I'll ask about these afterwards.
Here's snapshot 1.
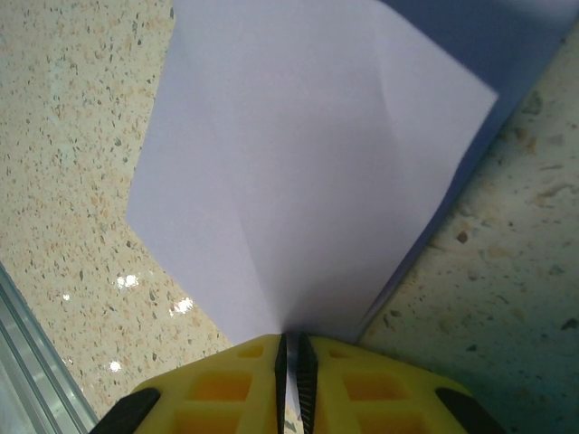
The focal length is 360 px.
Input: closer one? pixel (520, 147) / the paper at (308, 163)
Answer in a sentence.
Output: Pixel (520, 147) is closer to the camera.
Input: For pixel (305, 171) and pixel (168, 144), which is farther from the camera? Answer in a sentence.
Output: Pixel (168, 144) is farther.
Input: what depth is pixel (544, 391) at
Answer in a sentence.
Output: That's 63 millimeters.
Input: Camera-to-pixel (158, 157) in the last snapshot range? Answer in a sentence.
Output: The depth is 121 millimeters.
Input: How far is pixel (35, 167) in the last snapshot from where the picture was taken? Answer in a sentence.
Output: The camera is 186 millimeters from pixel (35, 167) in the last snapshot.
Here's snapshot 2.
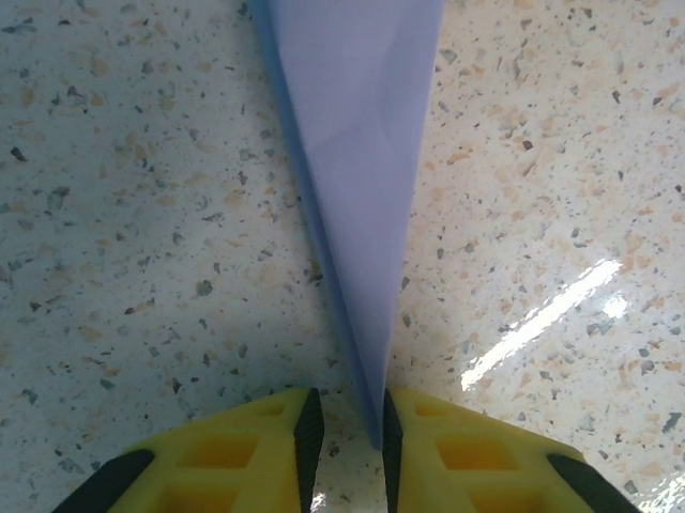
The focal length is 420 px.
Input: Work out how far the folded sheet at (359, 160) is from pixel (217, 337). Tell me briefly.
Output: Somewhere around 49 millimeters.
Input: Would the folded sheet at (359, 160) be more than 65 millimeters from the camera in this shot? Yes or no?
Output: yes
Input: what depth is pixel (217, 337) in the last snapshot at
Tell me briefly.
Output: Looks like 92 millimeters.
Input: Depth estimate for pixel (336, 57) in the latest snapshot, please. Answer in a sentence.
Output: The depth is 87 millimeters.
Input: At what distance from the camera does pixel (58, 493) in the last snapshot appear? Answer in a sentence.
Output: That's 94 millimeters.
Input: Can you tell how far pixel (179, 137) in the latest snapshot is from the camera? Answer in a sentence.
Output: Its depth is about 89 millimeters.
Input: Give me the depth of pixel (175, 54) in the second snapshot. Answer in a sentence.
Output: The depth is 87 millimeters.
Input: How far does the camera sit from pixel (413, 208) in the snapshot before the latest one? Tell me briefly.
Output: Somewhere near 71 millimeters.
